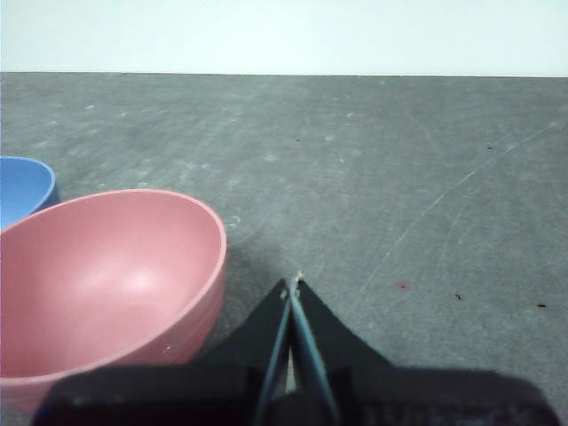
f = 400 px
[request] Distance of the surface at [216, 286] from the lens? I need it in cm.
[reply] 19.8
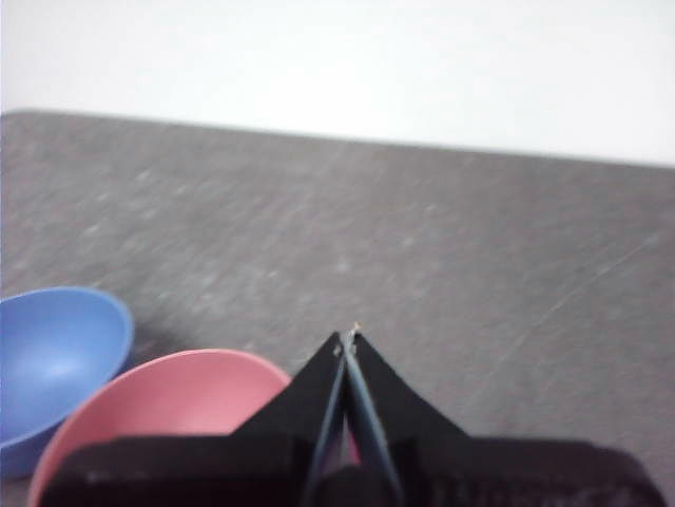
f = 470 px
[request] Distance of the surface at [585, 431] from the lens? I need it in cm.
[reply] 35.6
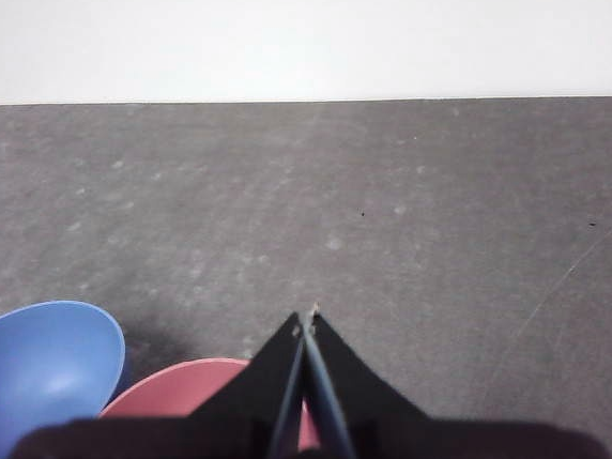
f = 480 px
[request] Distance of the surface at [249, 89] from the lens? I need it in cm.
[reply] 80.6
